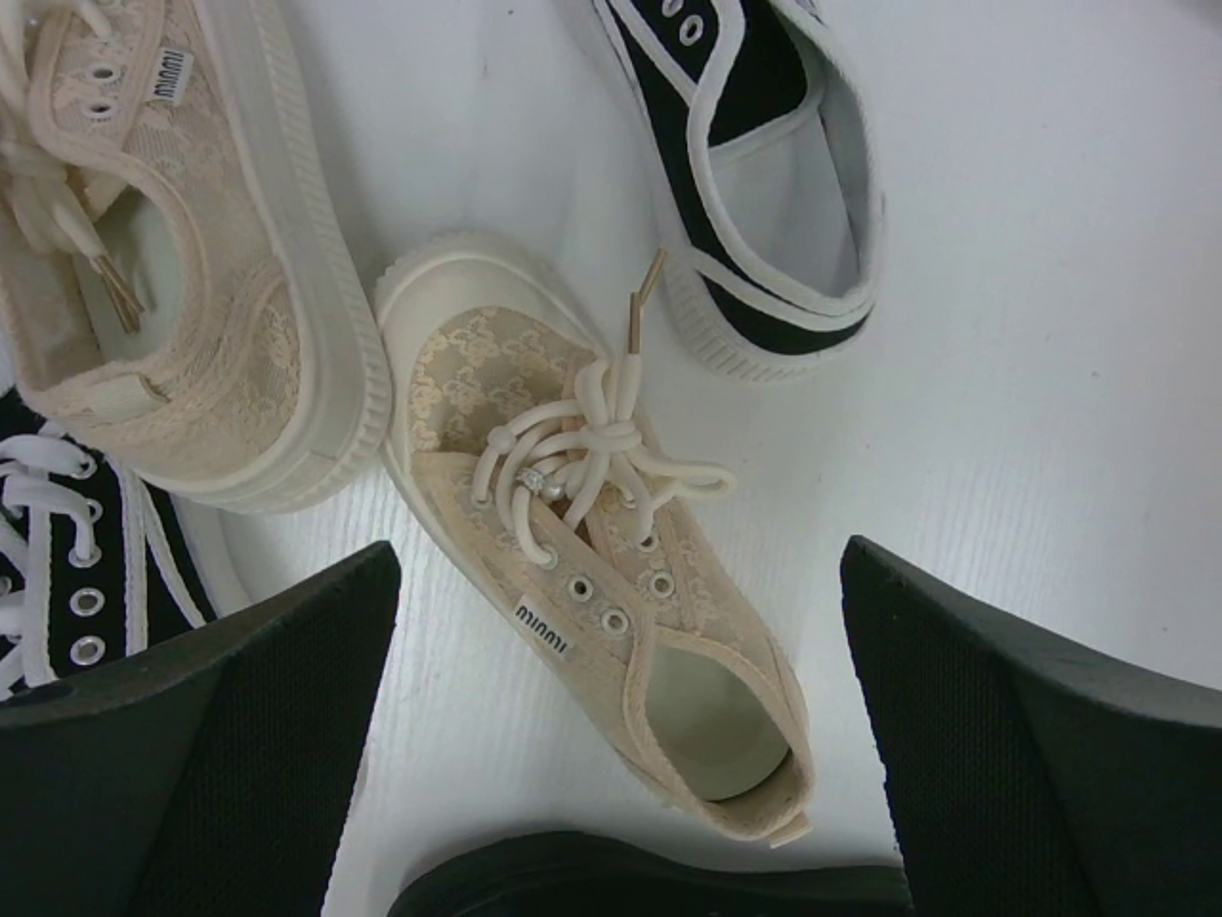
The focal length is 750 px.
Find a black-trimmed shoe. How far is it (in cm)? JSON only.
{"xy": [757, 134], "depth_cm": 27.7}
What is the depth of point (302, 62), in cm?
28.8
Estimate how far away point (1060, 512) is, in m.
0.34
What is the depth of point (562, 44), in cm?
30.1
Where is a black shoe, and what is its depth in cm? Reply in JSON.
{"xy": [575, 874], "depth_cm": 30.1}
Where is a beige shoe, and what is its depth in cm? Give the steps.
Pixel: (524, 457)
Opposite edges: (475, 238), (682, 807)
Size in pixels = √((682 − 475)² + (807 − 238)²) = 605 px
Physical size ≈ 20.7 cm
Depth = focal length × physical size ÷ size in pixels = 750 × 20.7 ÷ 605 = 25.7 cm
